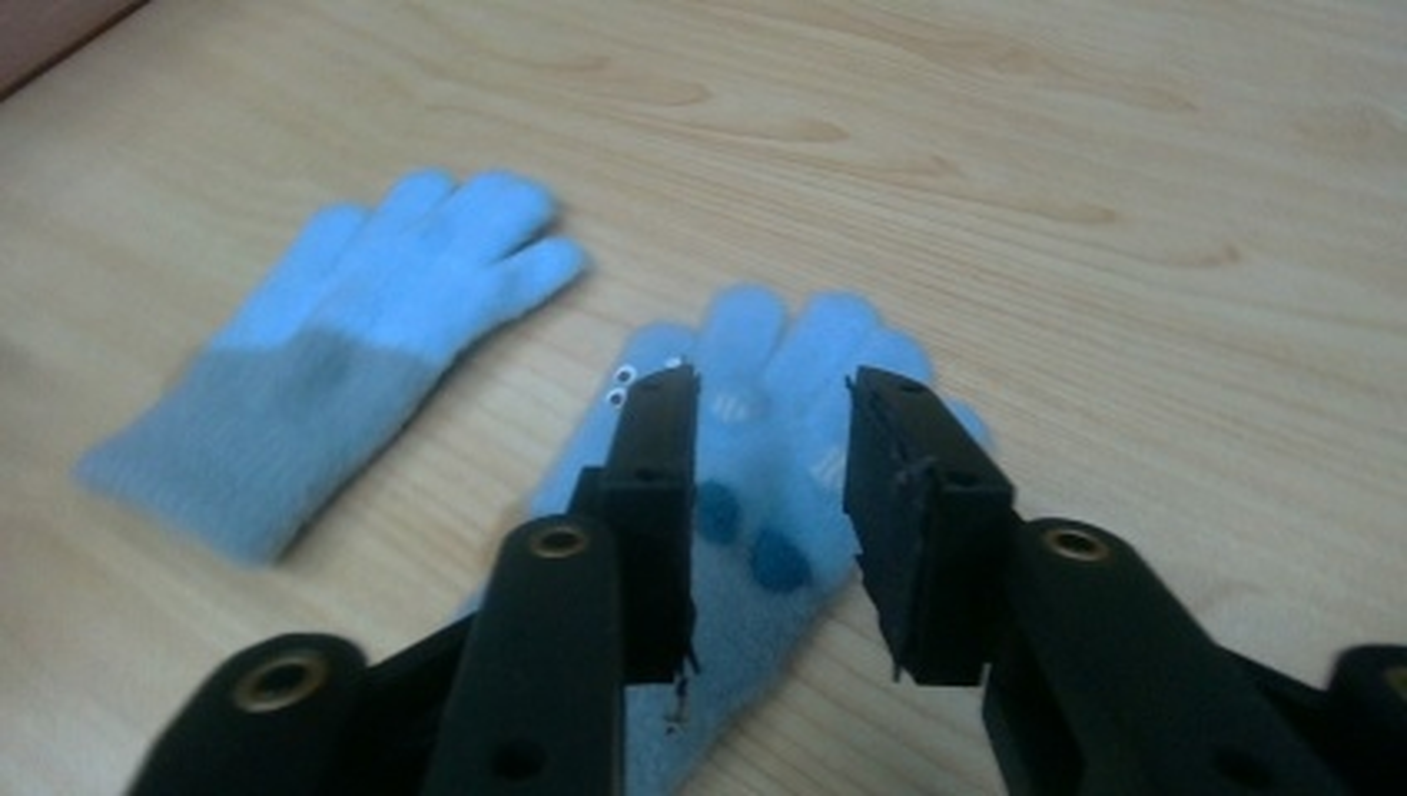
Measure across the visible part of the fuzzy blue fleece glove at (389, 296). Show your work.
Real span ≈ 12.7 cm
Edges: (157, 516), (517, 177)
Span in the image = √((517 − 157)² + (516 − 177)²) = 494 px
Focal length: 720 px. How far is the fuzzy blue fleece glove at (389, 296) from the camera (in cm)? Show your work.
Distance = focal length × real span / span in the image = 720 × 12.7 / 494 = 18.5 cm
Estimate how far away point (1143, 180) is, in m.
0.215
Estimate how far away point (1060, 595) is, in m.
0.064
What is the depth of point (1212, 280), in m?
0.195
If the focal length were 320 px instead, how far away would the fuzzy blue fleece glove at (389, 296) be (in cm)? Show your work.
Distance = focal length × real span / span in the image = 320 × 12.7 / 494 = 8.2 cm
